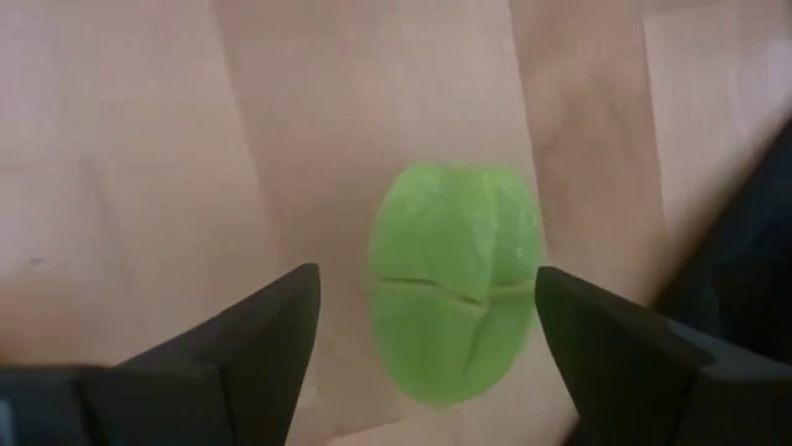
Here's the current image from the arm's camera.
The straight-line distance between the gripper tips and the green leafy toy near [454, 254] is 11 millimetres.
